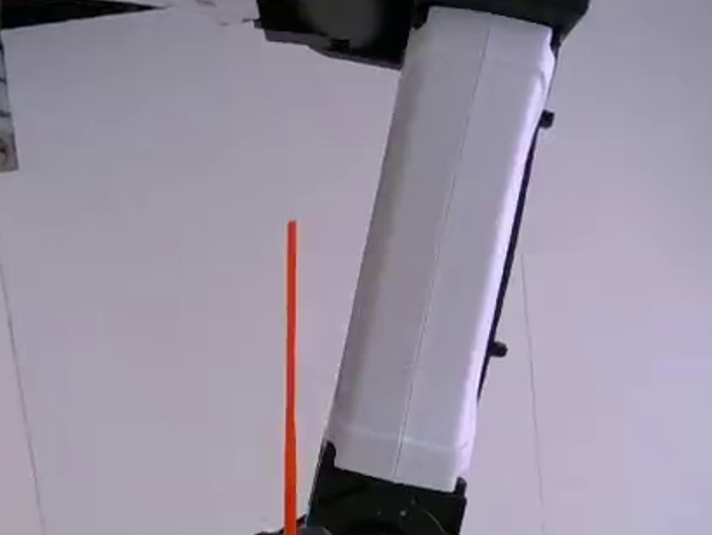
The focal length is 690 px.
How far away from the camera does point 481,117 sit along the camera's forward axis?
0.259m

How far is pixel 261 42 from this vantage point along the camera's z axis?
777 mm

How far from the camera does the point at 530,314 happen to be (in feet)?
2.631

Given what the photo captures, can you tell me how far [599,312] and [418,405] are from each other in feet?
1.986

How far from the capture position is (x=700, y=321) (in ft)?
2.657

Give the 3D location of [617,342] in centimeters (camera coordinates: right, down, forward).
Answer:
(29.8, 8.7, 80.7)

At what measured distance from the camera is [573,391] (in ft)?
2.649

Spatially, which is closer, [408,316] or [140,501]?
[408,316]

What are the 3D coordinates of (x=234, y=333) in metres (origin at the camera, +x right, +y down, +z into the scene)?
(-0.142, 0.077, 0.785)

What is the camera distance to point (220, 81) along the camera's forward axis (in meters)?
0.775

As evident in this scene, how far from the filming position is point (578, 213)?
800mm

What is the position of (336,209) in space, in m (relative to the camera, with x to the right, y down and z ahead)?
(-0.023, -0.064, 0.786)

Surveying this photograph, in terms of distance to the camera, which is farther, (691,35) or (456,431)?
(691,35)

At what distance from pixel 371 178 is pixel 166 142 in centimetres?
23.7

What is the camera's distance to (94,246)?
77.2 centimetres

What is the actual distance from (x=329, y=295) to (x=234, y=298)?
111 millimetres

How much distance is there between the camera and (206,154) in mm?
776

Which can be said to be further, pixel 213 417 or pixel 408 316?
pixel 213 417

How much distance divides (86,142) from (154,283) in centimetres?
17.9

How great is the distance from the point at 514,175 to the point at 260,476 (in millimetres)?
630

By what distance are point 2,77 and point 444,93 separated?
0.671m
